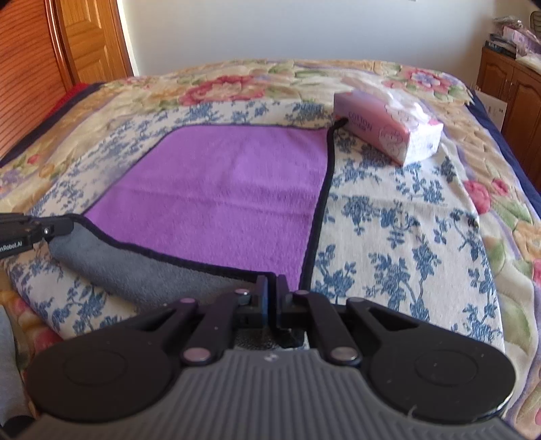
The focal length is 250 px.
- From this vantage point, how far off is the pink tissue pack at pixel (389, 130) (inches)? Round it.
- I'd say 11 inches.
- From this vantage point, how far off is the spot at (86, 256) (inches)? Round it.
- I'd say 7 inches.
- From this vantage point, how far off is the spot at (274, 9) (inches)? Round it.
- I'd say 42 inches.
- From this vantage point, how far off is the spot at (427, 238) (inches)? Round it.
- I'd say 8 inches.
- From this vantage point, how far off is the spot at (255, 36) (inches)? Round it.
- I'd say 48 inches.
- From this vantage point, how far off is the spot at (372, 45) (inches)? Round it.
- I'd say 43 inches.
